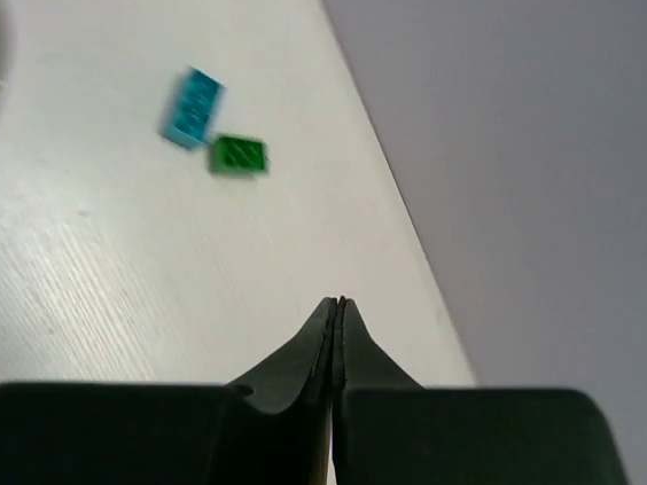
forward reach from the jaw tips to the green square lego at [235, 155]: 24.8 centimetres.
forward reach from the jaw tips to the cyan lego at [192, 109]: 25.7 centimetres.
the green square lego at [235, 155] lateral displacement relative to the gripper: 10.6 centimetres left.
left/right shift for the cyan lego at [192, 109]: 13.6 centimetres left.
